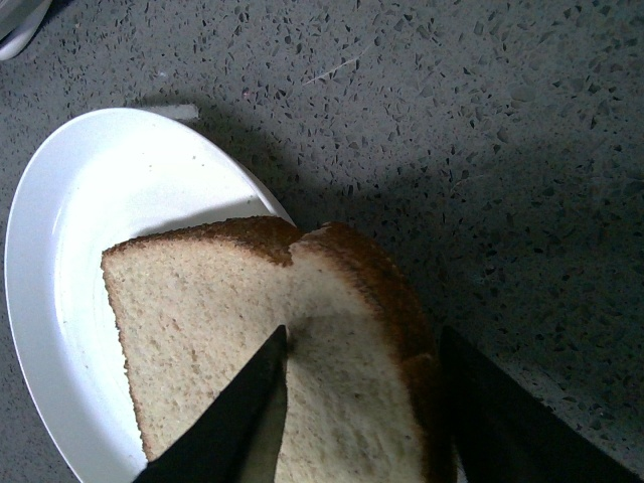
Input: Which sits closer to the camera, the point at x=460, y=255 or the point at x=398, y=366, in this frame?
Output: The point at x=398, y=366.
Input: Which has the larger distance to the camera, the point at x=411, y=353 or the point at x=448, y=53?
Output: The point at x=448, y=53.
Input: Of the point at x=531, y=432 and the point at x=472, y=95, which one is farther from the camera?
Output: The point at x=472, y=95.
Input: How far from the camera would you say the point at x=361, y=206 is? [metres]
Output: Roughly 0.124 metres.
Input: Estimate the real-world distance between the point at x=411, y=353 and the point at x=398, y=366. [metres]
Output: Roughly 0.004 metres.
